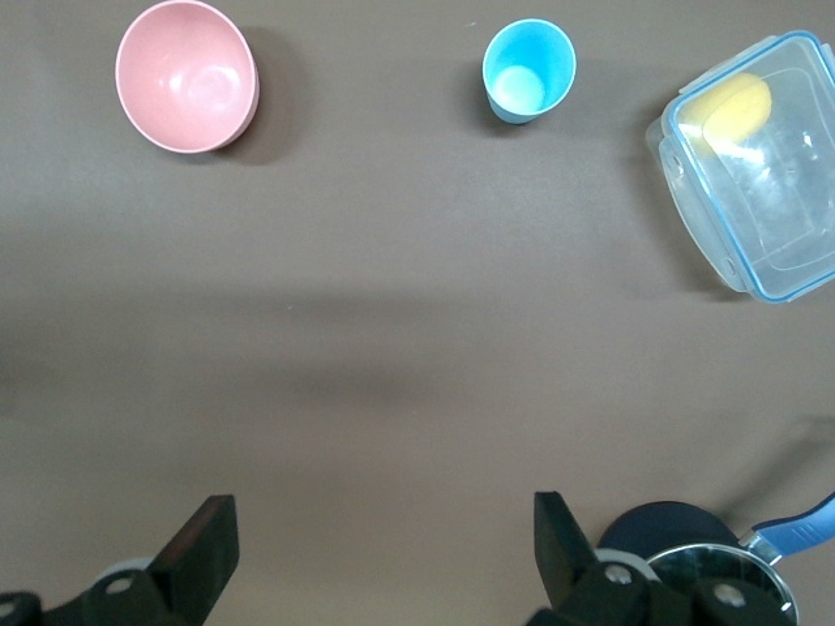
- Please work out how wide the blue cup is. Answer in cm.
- 8.7 cm.
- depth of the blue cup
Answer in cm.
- 48.3 cm.
